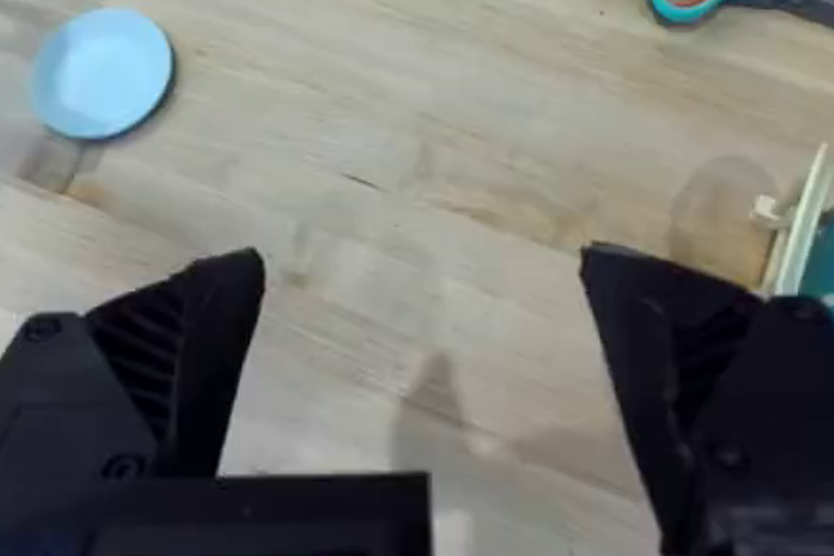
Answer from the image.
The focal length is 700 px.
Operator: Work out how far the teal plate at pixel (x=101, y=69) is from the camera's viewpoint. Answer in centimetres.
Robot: 56
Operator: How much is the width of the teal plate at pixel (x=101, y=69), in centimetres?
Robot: 12
